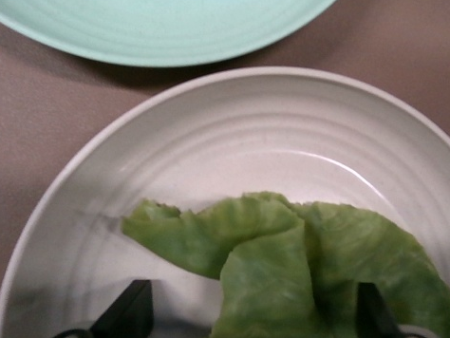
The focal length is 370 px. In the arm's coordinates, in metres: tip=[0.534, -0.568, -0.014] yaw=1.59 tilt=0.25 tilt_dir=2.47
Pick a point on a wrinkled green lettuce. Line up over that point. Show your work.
Wrinkled green lettuce: at (289, 262)
Spot straight below the gripper: (255, 301)
Offset right in the image: about 0.009 m
Offset up in the image: about 0.022 m
Image right, in the arm's axes = (cos(yaw), sin(yaw)) = (cos(1.59), sin(1.59)) = (-0.019, 1.000)
Image up, in the arm's axes = (-sin(yaw), cos(yaw)) = (-1.000, -0.019)
Move = offset right * image right + offset up * image up = 0.009 * (-0.019, 1.000) + 0.022 * (-1.000, -0.019) = (-0.022, 0.009) m
Goal = tip + move = (0.534, -0.568) + (-0.022, 0.009) = (0.512, -0.559) m
Distance to move = sqrt((-0.022)^2 + 0.009^2) = 0.024 m
Lined up before the move (within 0.02 m)? 0.024 >= 0.02, so no
